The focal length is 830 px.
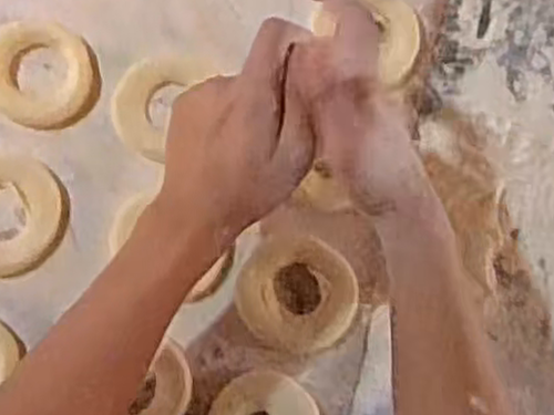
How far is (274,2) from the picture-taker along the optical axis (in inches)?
25.26

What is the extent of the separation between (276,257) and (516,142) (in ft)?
0.700

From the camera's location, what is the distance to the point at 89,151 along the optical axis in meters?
0.604

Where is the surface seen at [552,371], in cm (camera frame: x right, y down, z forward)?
(21.0, 12.5, 64.4)

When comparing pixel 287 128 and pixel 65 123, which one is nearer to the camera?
pixel 287 128

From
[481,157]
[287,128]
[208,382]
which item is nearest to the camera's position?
[287,128]

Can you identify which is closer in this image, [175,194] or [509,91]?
[175,194]

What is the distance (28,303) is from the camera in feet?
1.930

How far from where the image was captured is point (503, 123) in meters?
0.664

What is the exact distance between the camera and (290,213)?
0.618m

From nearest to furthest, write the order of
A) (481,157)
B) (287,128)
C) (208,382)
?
(287,128) < (208,382) < (481,157)

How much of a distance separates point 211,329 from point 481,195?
233mm

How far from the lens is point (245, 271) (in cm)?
60.8

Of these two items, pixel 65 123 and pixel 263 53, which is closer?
pixel 263 53

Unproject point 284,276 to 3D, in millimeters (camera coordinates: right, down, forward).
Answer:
(5, 50, 610)

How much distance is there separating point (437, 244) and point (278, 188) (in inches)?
3.78

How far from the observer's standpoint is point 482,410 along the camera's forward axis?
48.3 centimetres

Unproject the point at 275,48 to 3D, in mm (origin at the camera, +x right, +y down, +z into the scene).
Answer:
(-1, -90, 470)

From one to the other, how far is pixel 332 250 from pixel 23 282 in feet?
0.743

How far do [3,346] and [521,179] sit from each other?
410 millimetres

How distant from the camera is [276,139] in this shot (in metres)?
0.469

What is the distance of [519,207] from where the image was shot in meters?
0.655

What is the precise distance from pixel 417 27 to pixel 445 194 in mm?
132
